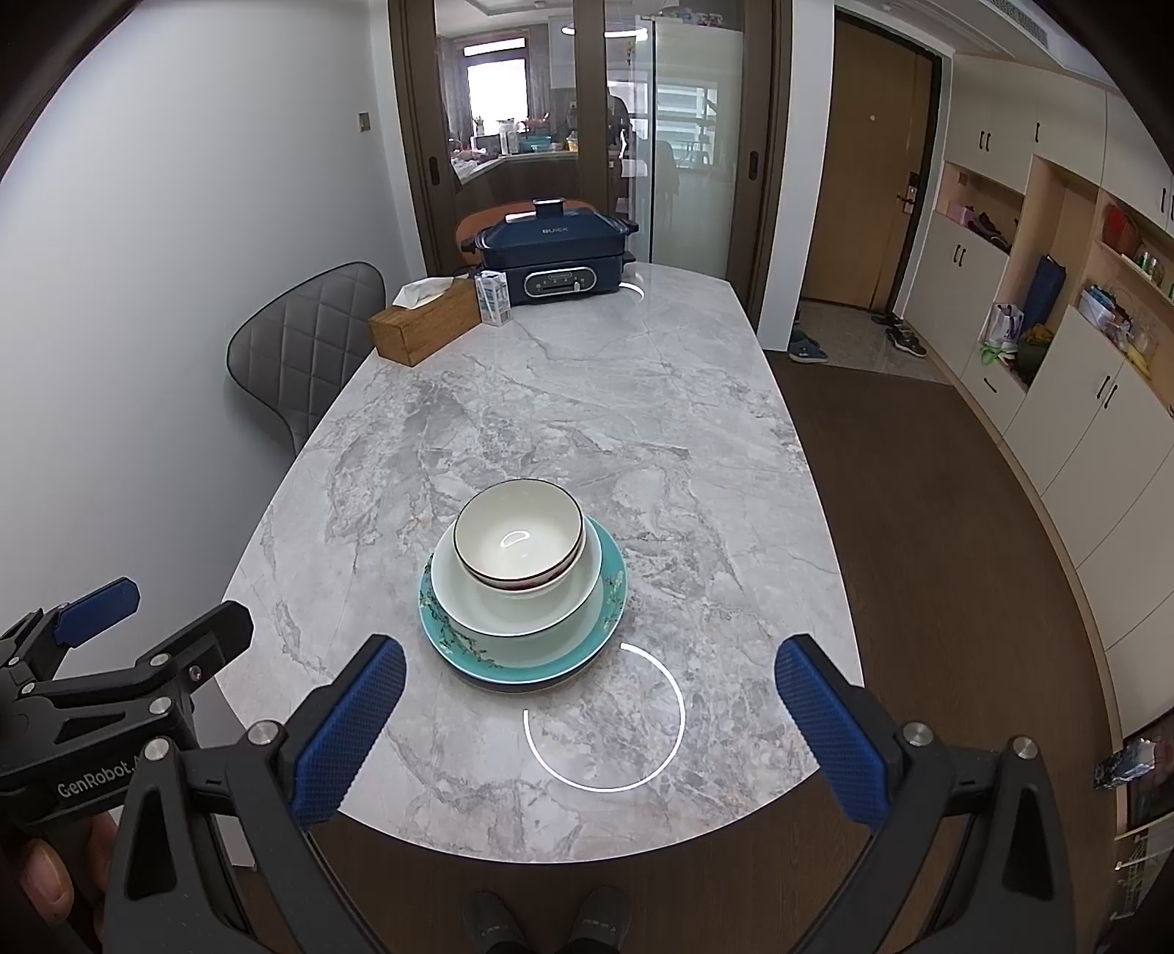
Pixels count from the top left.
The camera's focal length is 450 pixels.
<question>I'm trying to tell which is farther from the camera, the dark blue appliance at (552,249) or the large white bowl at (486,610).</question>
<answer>the dark blue appliance</answer>
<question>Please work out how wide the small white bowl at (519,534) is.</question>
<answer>11.7 centimeters</answer>
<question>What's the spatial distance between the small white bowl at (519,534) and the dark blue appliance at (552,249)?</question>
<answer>70.9 centimeters</answer>
